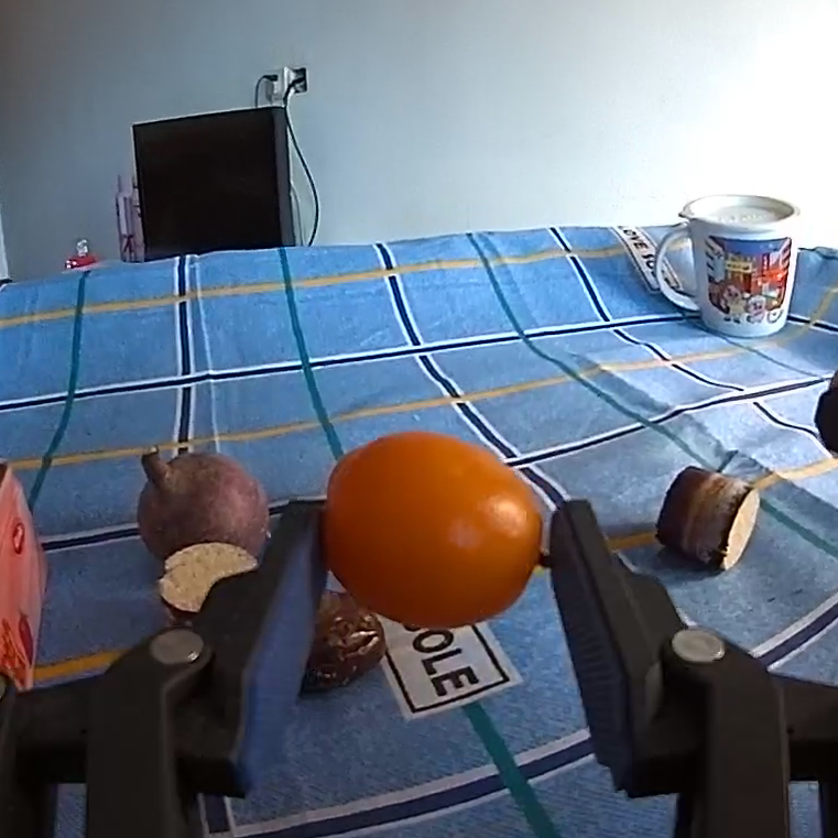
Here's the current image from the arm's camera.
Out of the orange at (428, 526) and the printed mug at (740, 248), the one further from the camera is the printed mug.
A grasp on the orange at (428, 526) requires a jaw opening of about 4 centimeters.
